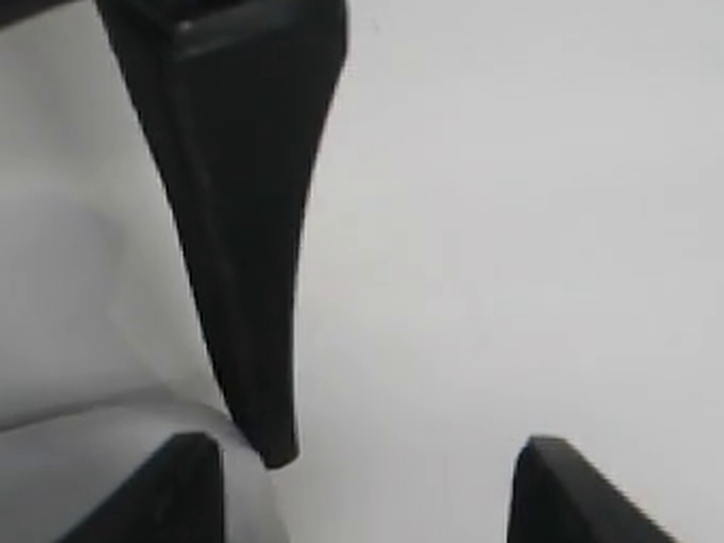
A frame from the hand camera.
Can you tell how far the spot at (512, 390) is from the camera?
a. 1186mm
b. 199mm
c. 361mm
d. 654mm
b.
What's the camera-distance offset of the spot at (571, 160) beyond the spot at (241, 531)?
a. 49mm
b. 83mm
b.
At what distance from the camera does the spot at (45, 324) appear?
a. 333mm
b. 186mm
b.
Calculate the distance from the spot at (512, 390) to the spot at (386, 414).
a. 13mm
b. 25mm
b.
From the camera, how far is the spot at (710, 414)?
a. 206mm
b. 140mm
a.
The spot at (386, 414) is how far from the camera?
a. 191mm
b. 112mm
a.
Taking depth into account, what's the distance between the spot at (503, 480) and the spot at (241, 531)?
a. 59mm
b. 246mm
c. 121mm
a.
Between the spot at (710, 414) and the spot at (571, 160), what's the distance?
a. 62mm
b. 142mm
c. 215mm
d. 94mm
a.
